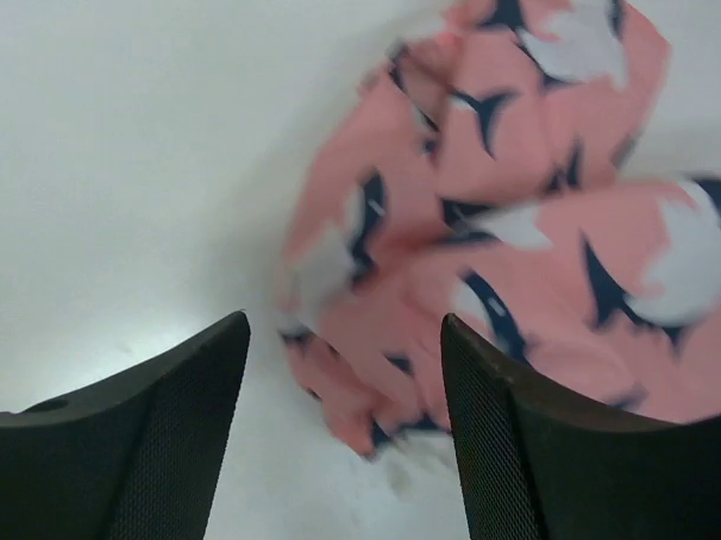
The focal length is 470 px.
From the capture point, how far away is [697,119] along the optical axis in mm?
380

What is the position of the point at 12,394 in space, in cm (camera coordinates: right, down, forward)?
(-19.4, 6.9, 26.0)

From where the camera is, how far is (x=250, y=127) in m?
0.30

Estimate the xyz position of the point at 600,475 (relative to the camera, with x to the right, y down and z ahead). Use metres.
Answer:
(0.027, 0.023, 0.053)

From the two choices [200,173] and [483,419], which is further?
[200,173]

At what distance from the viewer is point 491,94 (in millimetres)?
233

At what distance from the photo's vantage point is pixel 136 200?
0.919 ft

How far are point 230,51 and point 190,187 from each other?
3.63 inches

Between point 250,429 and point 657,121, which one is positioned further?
point 657,121

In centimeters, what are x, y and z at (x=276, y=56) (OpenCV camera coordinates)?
(-5.5, -14.0, 30.5)

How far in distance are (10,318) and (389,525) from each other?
259 mm

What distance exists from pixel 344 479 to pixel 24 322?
210 mm

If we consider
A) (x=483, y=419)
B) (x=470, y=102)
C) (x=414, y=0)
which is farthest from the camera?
(x=414, y=0)

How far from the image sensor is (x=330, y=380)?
0.26 metres

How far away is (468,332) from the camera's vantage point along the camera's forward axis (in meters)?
0.12

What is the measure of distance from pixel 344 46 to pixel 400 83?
69mm

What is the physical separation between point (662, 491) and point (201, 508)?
3.86 inches

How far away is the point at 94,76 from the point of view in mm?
280

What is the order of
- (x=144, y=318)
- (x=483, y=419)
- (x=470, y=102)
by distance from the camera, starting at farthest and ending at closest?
(x=144, y=318) > (x=470, y=102) > (x=483, y=419)

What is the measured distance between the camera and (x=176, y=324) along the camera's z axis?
0.921 feet

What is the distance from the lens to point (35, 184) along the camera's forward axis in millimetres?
269

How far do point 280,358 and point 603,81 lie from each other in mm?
244
